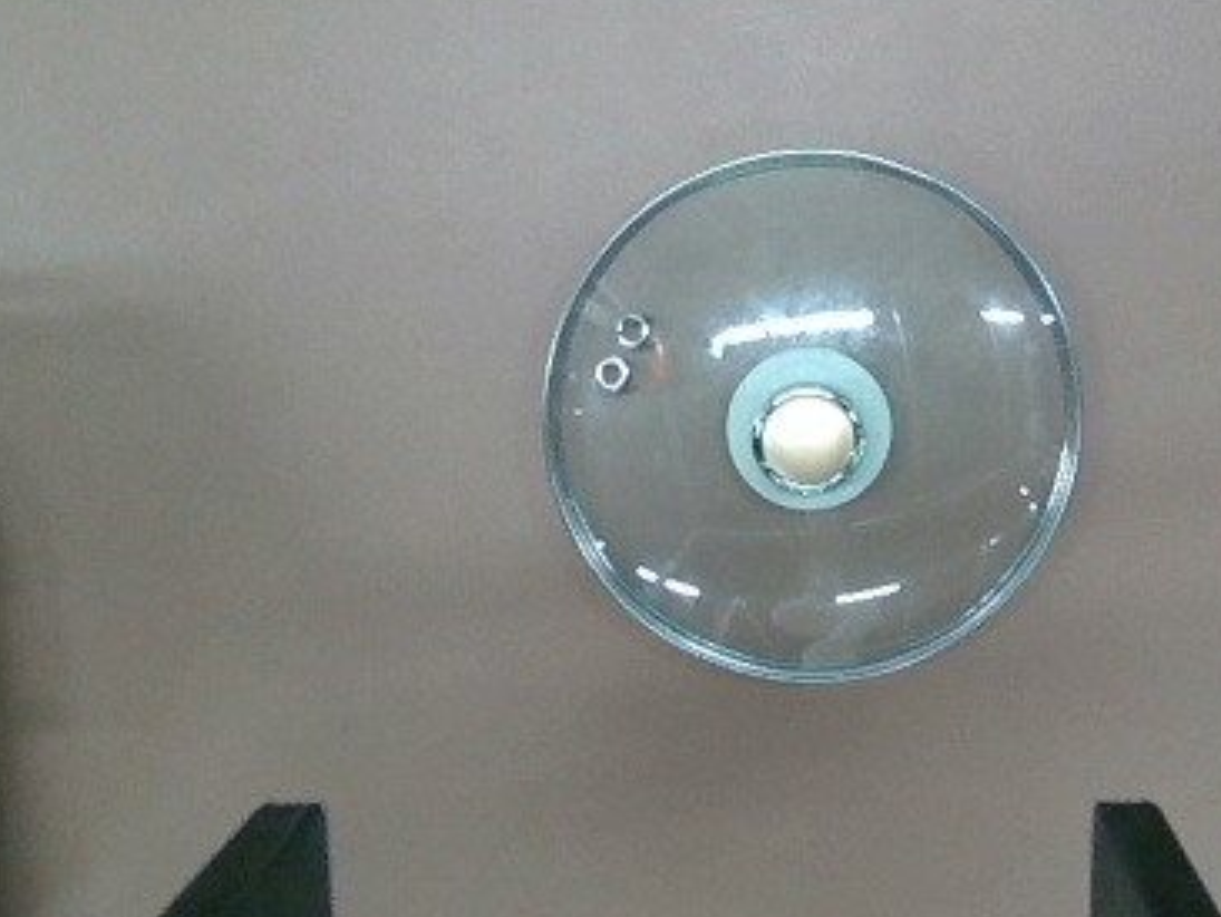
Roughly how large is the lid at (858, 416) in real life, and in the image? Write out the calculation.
Physical size ≈ 23.8 cm
Edge pixels: (546, 416), (1078, 416)
Size in pixels = 1078 - 546 = 532 px
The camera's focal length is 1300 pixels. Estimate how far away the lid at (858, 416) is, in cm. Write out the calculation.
Depth = focal length * physical size / size in pixels = 1300 * 23.8 / 532 = 58.2 cm
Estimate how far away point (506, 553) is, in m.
0.587
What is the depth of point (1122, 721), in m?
0.592
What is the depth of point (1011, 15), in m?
0.567
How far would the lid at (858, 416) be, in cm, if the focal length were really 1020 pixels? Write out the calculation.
Depth = focal length * physical size / size in pixels = 1020 * 23.8 / 532 = 45.6 cm
